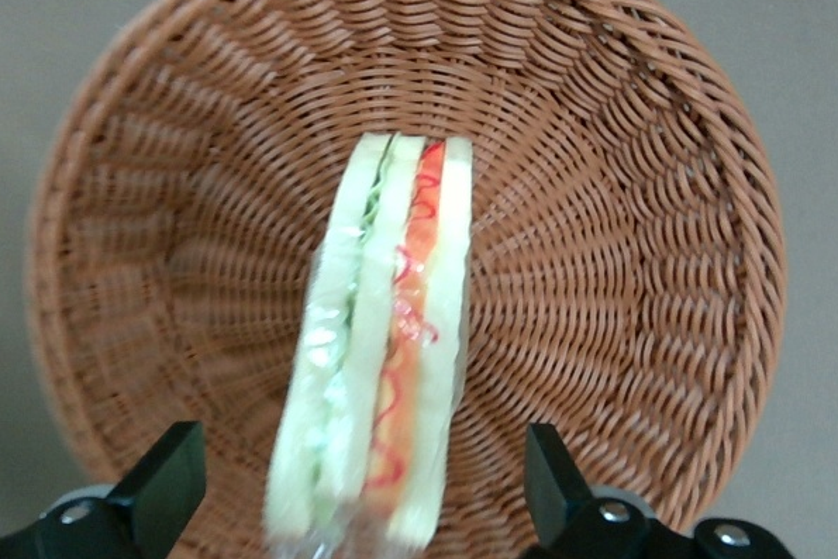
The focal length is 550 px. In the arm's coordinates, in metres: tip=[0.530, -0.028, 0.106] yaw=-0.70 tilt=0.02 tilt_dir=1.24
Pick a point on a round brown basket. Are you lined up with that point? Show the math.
Round brown basket: pixel (633, 192)
Spot straight below the gripper: (368, 431)
Offset right in the image ~ 0.112 m
Offset up in the image ~ 0.068 m
Image right, in the arm's axes = (cos(yaw), sin(yaw)) = (cos(-0.70), sin(-0.70)) = (0.765, -0.644)
Image up, in the arm's axes = (-sin(yaw), cos(yaw)) = (0.644, 0.765)
Move = offset right * image right + offset up * image up = 0.112 * (0.765, -0.644) + 0.068 * (0.644, 0.765) = (0.129, -0.020) m
Target = tip + move = (0.530, -0.028) + (0.129, -0.020) = (0.659, -0.048) m
Length of the move = sqrt(0.129**2 + (-0.020)**2) = 0.131 m
Lined up (within 0.02 m)? 0.131 >= 0.02, so no
